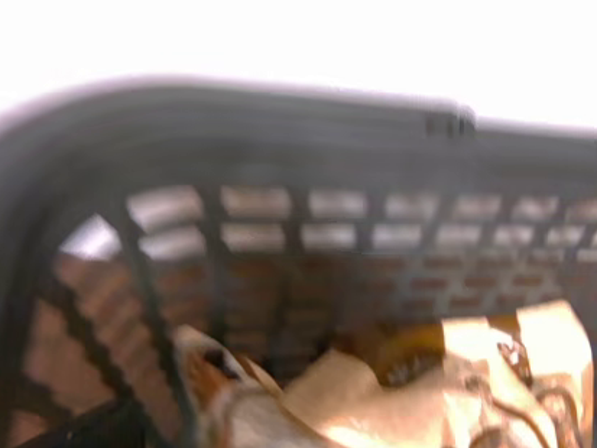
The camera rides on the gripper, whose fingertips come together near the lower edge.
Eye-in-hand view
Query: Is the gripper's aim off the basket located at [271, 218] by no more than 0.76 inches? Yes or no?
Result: No.
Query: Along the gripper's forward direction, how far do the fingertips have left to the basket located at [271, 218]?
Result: 4.9 inches.
